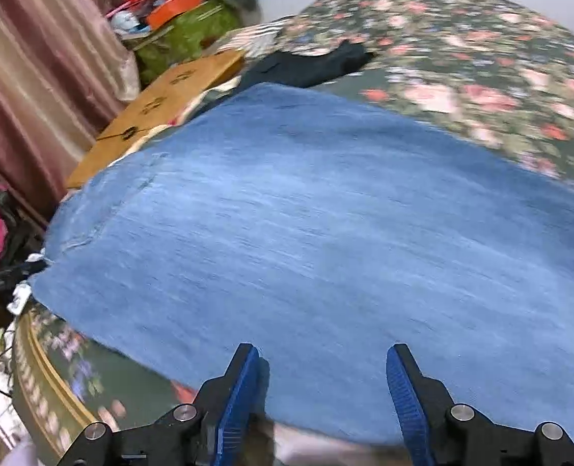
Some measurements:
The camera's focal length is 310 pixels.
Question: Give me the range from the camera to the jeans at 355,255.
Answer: 5.7 inches

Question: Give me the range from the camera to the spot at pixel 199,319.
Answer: 5.4 inches

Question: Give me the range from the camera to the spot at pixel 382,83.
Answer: 10.8 inches

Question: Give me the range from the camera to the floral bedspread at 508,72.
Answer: 11.5 inches

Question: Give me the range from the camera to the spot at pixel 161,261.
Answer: 6.6 inches

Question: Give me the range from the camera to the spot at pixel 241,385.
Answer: 3.4 inches

